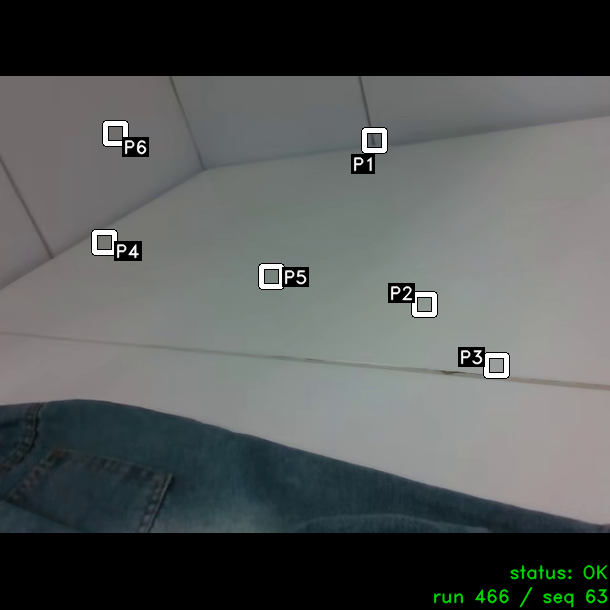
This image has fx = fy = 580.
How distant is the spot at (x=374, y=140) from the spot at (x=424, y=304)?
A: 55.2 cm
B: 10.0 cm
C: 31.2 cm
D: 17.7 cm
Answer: A
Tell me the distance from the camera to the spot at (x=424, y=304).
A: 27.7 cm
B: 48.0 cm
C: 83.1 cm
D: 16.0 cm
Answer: B
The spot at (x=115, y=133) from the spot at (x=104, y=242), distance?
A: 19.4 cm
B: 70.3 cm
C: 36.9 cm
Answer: A
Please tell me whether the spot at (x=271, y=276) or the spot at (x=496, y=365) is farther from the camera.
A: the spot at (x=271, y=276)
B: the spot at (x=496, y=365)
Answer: A
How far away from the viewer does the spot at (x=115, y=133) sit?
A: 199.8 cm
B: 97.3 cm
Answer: B
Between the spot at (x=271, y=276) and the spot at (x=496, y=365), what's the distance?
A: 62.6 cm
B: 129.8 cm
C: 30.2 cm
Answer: C
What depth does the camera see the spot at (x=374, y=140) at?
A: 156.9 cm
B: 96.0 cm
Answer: B
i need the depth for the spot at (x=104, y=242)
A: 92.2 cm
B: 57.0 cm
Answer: A
